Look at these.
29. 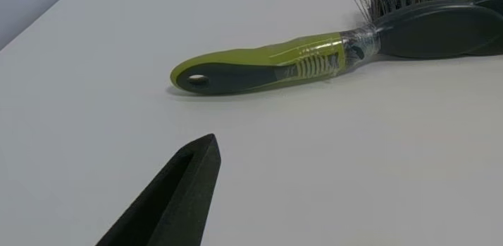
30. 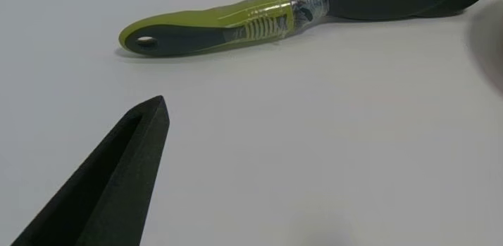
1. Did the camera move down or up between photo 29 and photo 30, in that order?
down
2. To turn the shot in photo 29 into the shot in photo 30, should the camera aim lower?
yes
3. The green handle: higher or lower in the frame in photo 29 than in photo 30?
lower
